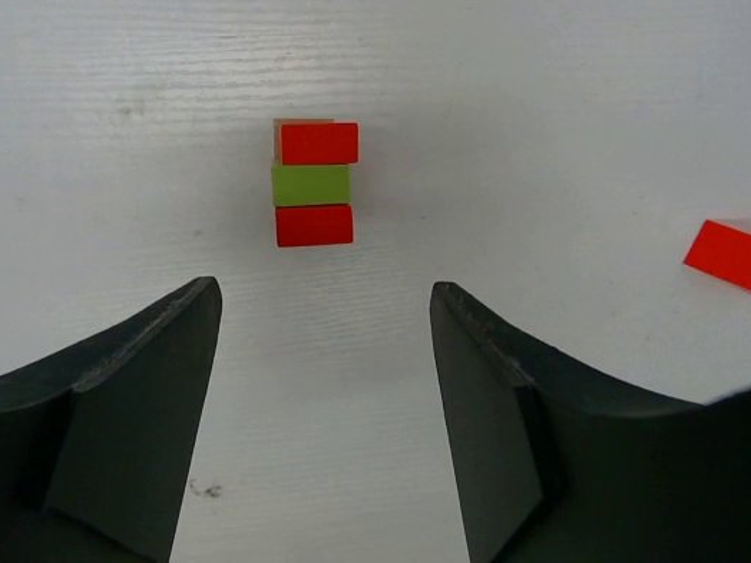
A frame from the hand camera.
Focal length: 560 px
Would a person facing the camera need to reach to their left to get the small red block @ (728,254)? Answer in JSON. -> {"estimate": "yes"}
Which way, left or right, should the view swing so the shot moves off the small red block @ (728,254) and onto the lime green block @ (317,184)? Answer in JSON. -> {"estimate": "left"}
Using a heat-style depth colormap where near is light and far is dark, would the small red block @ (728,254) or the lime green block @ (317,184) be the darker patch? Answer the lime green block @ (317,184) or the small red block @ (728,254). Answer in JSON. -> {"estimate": "the small red block"}
